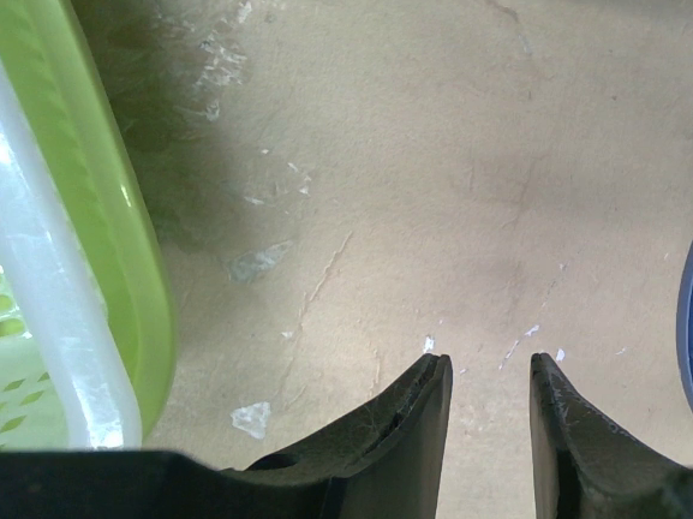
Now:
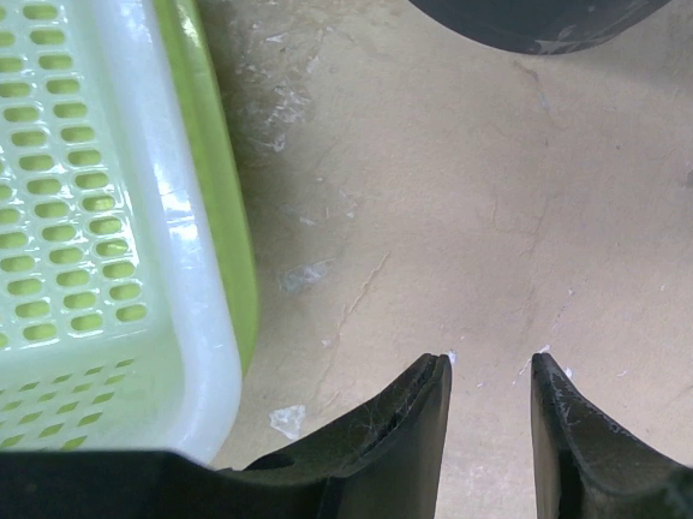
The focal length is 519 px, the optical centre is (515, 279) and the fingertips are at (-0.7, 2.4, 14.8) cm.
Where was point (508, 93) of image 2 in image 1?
[483, 37]
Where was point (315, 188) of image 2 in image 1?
[259, 161]
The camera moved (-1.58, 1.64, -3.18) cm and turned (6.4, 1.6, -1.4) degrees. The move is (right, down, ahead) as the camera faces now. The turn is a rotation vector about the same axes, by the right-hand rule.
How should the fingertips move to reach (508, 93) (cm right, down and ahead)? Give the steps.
Same point in image 1: (483, 37)
Lens distortion: small
With the camera's turn undone = (483, 37) rotated by (-6.4, -1.6, 1.4) degrees = (475, 103)
Shift in x = 475 - 508 = -33 px
Pixels from centre = 475 - 515 = -40 px
Depth = (focal length * move right - pixels from centre * move ahead) / shift = (519 * (-1.58) - (-40) * (-3.18)) / (-33) = (-820.02 - 127.2) / (-33) = -947.22 / (-33) = 28.7 cm
Right of the camera = (x - centre x) * depth / focal length = (508 - 515) * 28.7 / 519 = -0.4 cm
Down from the camera = (y - centre y) * depth / focal length = (93 - 279) * 28.7 / 519 = -10.3 cm
From the fingertips = (right, down, depth) - fingertips = (-0.4, -10.3, 28.7) - (-0.7, 2.4, 14.8) = (0.3, -12.7, 13.9) cm
If I closed now, would that point be between the fingertips? no
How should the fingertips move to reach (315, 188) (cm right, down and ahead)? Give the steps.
Same point in image 1: (259, 161)
Lens distortion: small
With the camera's turn undone = (259, 161) rotated by (-6.4, -1.6, 1.4) degrees = (248, 213)
Shift in x = 248 - 315 = -67 px
Pixels from centre = 248 - 515 = -267 px
Depth = (focal length * move right - pixels from centre * move ahead) / shift = (519 * (-1.58) - (-267) * (-3.18)) / (-67) = (-820.02 - 849.06) / (-67) = -1669.08 / (-67) = 24.9 cm
Right of the camera = (x - centre x) * depth / focal length = (315 - 515) * 24.9 / 519 = -9.6 cm
Down from the camera = (y - centre y) * depth / focal length = (188 - 279) * 24.9 / 519 = -4.4 cm
From the fingertips = (right, down, depth) - fingertips = (-9.6, -4.4, 24.9) - (-0.7, 2.4, 14.8) = (-8.9, -6.8, 10.1) cm
If I closed now, would that point be between the fingertips? no
